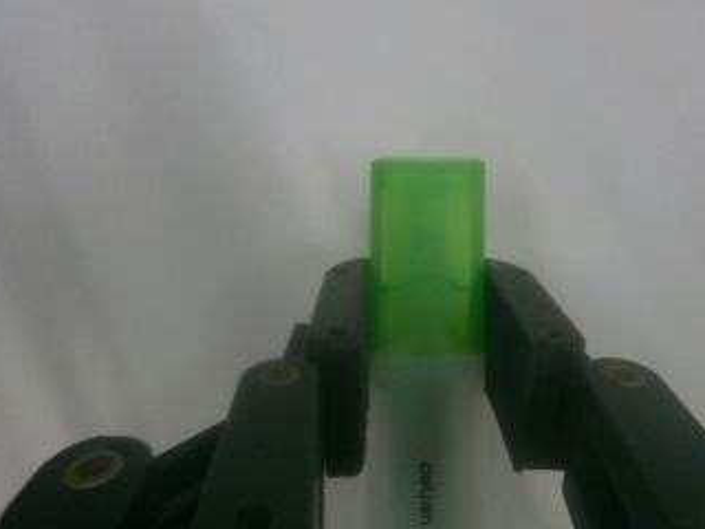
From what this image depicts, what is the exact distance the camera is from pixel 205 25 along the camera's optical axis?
146mm

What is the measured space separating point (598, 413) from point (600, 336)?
7.2 centimetres

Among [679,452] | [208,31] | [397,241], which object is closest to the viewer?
[679,452]

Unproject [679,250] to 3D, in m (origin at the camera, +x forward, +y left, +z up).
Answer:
(0.123, -0.088, 0.004)

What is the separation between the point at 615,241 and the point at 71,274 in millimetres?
152

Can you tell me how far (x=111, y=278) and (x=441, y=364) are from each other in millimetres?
103

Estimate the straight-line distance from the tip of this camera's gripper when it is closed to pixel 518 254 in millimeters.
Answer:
35

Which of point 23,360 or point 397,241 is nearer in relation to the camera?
point 397,241

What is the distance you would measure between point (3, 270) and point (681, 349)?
18.9 cm

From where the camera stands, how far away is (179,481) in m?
0.062

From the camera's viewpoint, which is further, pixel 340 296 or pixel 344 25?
pixel 344 25

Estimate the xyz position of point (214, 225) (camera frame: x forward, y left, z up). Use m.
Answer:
(0.138, 0.039, 0.011)

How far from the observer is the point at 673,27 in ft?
0.428

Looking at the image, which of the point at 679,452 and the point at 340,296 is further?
the point at 340,296

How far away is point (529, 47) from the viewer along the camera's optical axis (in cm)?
13.5

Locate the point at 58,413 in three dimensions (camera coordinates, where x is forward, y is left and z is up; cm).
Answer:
(13.6, 8.1, -4.1)

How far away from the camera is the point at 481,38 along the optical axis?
13.6cm

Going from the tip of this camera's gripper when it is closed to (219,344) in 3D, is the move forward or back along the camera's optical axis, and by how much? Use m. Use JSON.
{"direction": "forward", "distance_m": 0.022}

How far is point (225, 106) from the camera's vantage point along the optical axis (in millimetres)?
142

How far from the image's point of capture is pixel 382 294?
0.274 ft

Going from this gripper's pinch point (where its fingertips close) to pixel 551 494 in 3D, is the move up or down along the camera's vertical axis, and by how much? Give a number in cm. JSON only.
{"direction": "down", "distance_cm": 5.1}

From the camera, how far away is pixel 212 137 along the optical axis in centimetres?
14.2

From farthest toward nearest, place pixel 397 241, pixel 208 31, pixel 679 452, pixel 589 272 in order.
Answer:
pixel 208 31 → pixel 589 272 → pixel 397 241 → pixel 679 452

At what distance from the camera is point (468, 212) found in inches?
3.17

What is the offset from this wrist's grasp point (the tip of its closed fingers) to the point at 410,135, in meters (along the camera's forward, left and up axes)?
(0.024, -0.001, 0.043)

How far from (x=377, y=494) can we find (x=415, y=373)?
0.023 m

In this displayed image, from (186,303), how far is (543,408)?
10.0 centimetres
